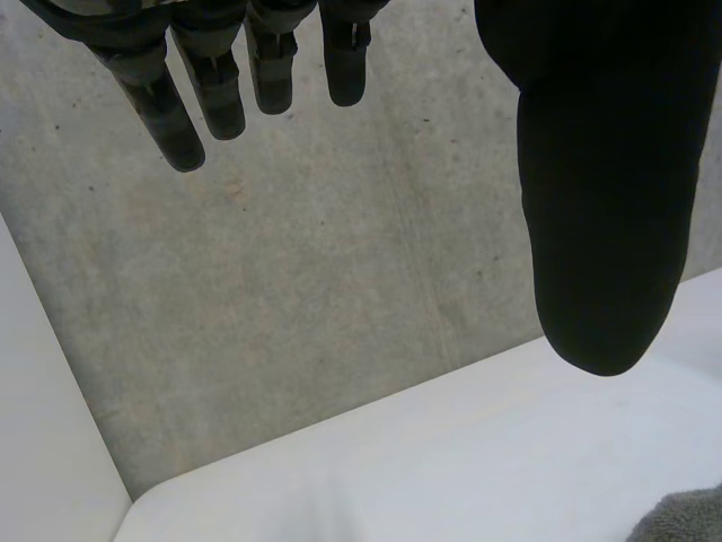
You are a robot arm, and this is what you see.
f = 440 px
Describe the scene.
Dark robot gripper fingers reach in from the top of the view, over a mottled grey surface that looks like concrete. Smooth white surfaces border it on the left and along the bottom. A bit of fuzzy grey material shows in the bottom right corner.
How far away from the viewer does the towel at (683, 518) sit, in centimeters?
37.2 cm.
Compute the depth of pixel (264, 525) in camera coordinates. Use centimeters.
53.6 cm.
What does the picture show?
It shows a black robotic hand above a grey, concrete-like surface with white surfaces beside it and a piece of fuzzy grey material in the corner.
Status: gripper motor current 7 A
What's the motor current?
The gripper motor current is 7 A.
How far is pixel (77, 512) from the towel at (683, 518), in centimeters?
67.1 cm.
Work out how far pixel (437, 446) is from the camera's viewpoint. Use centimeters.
58.1 cm.
